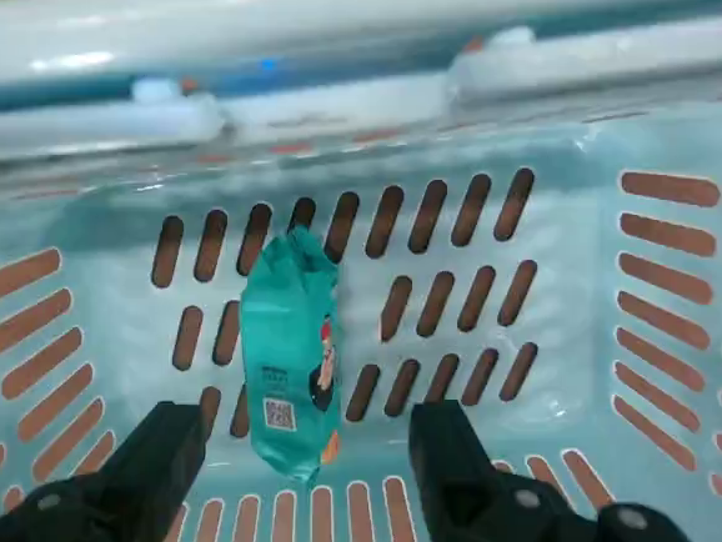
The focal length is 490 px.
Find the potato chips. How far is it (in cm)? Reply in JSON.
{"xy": [289, 367], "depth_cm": 21.0}
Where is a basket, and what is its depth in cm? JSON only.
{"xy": [637, 330], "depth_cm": 22.5}
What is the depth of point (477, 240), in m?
0.242
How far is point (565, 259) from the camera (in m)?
0.246
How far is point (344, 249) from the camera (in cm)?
24.1
